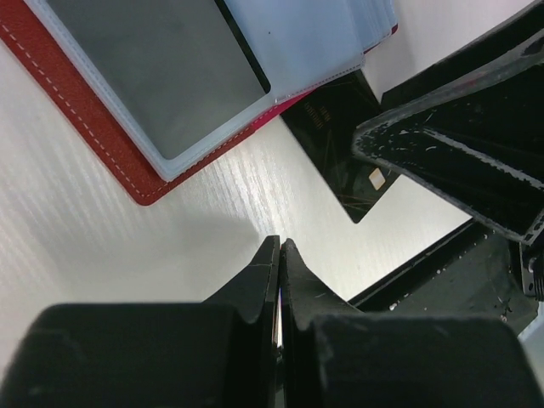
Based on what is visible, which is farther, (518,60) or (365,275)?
(365,275)

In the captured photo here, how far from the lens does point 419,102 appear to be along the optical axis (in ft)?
0.414

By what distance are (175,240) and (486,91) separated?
13.1cm

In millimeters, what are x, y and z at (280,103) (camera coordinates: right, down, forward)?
(2, -44, 145)

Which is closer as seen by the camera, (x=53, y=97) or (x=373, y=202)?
(x=53, y=97)

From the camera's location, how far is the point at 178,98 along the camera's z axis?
0.124 meters

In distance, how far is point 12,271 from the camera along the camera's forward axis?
4.62 inches

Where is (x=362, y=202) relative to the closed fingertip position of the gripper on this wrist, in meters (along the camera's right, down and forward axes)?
(0.048, -0.020, 0.041)

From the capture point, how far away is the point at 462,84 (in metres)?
0.113

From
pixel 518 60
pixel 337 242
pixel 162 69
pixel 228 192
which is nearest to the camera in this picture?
pixel 518 60

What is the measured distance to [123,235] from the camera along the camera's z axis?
133 millimetres

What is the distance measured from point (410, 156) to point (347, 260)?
0.074 m

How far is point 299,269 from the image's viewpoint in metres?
0.105

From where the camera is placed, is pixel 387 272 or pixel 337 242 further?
pixel 387 272

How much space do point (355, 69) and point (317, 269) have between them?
0.344 feet

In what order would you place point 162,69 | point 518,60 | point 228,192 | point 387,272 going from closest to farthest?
point 518,60
point 162,69
point 228,192
point 387,272

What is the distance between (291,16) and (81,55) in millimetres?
84

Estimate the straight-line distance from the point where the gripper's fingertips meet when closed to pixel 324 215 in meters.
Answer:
0.041

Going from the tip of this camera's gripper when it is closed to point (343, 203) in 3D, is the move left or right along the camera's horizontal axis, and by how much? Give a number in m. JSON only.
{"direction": "right", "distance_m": 0.036}

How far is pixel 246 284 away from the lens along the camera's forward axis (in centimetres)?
9.2

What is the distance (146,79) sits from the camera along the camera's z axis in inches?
4.65

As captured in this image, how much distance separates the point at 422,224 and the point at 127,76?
0.625 ft

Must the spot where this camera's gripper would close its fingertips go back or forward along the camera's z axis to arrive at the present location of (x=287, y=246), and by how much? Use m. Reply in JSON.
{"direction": "back", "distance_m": 0.020}

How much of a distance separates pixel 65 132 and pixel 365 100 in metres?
0.141

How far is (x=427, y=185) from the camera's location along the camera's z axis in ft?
0.463

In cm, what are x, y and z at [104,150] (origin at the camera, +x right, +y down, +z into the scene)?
(-6.4, -2.0, 12.2)

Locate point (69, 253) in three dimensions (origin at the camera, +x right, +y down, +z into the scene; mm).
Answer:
(-79, 19, 125)
